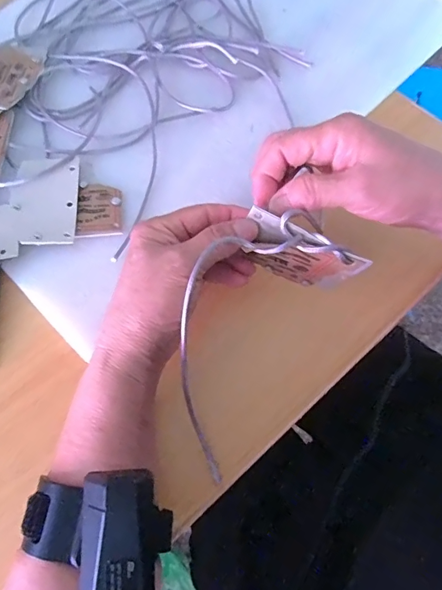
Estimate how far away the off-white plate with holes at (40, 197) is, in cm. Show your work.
Edge pixels: (44, 158), (44, 245)
True size: about 7.2 cm
Size in pixels = 245 - 158 = 87 px
Focal length: about 420 px
Depth = focal length * true size / size in pixels = 420 * 7.2 / 87 = 34.8 cm
